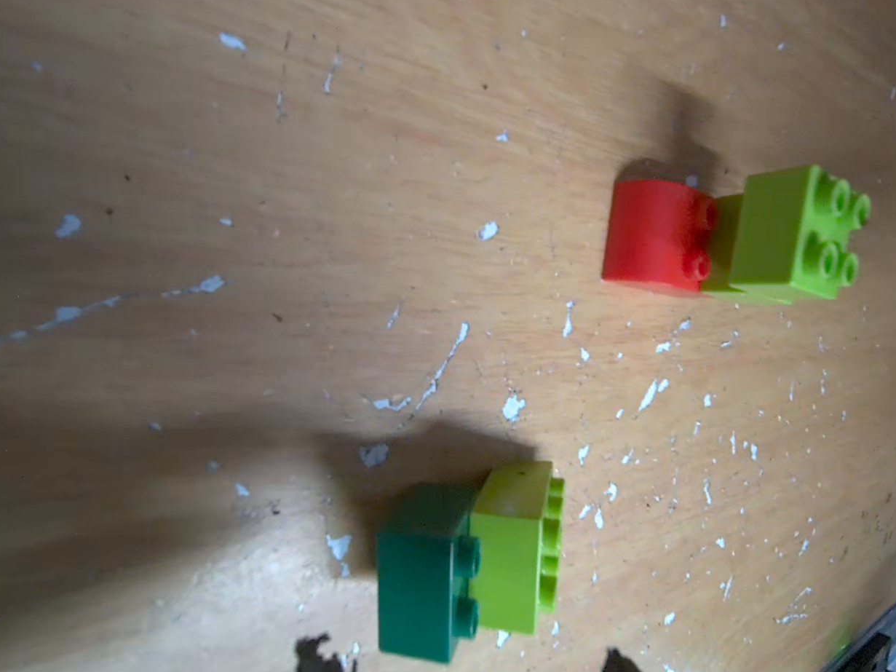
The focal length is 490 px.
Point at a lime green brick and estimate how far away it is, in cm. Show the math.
Location: (515, 521)
Endpoints: (481, 544), (560, 549)
Size in the image = √((560 − 481)² + (549 − 544)²) = 79 px
True size ≈ 2.2 cm
Depth = focal length × true size / size in the image = 490 × 2.2 / 79 = 13.6 cm
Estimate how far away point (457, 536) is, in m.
0.120
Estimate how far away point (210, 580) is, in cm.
12.0
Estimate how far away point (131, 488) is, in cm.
10.7
